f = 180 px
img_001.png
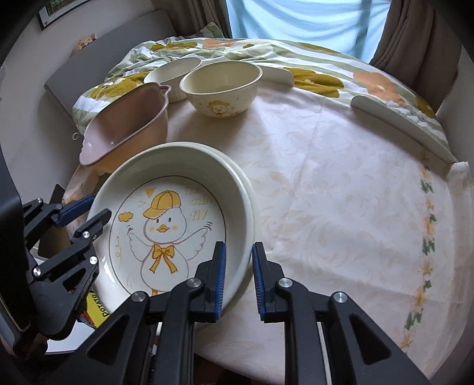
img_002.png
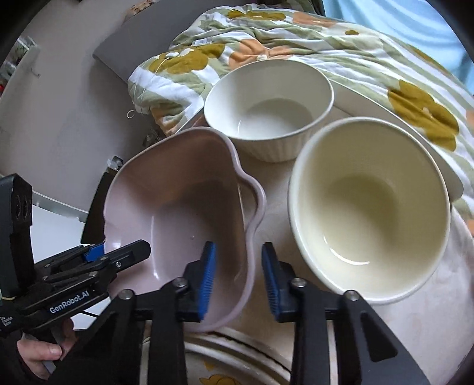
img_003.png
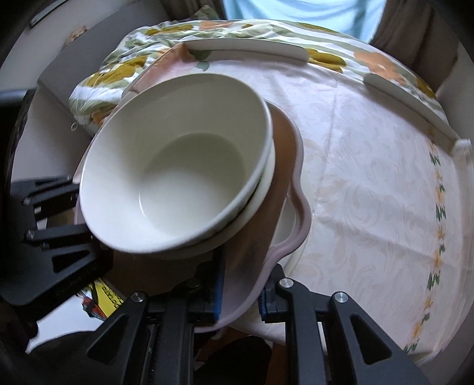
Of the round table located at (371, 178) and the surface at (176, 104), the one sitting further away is the round table located at (371, 178).
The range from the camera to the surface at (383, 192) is 0.160 metres.
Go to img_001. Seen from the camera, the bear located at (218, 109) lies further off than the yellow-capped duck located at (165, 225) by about 0.048 metres.
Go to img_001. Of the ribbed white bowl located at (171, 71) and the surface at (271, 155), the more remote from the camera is the ribbed white bowl located at (171, 71).
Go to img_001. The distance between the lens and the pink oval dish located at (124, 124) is 0.254 metres.
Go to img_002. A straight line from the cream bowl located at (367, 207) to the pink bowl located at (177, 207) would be 0.181 metres long.
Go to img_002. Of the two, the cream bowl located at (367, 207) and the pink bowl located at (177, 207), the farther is the pink bowl.
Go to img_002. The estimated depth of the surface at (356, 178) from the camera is 0.120 metres.
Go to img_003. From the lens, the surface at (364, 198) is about 0.161 metres away.
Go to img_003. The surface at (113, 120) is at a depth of 0.097 metres.
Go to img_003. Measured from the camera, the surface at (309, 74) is 0.223 metres away.
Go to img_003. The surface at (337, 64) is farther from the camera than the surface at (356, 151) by 0.069 metres.
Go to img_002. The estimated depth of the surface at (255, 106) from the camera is 0.189 metres.
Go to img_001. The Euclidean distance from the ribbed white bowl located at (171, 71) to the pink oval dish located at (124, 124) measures 0.145 metres.
